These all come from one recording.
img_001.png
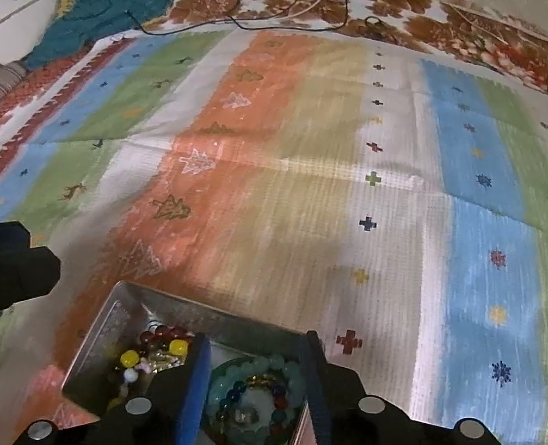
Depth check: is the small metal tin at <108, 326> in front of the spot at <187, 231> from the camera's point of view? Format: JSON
{"answer": true}
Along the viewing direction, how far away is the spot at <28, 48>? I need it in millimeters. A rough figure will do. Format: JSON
{"answer_mm": 731}
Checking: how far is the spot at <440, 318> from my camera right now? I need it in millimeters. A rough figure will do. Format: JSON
{"answer_mm": 245}
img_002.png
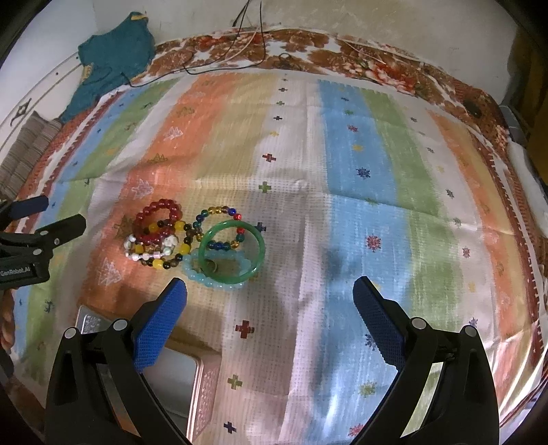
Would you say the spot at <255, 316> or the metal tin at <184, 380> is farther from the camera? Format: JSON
{"answer": "spot at <255, 316>"}
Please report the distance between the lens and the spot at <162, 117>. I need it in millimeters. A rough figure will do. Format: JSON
{"answer_mm": 360}
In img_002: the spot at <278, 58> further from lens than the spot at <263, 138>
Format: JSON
{"answer": true}
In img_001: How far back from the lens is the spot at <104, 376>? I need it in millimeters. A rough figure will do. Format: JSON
{"answer_mm": 194}
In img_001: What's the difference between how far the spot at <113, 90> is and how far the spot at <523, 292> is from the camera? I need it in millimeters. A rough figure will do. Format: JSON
{"answer_mm": 239}
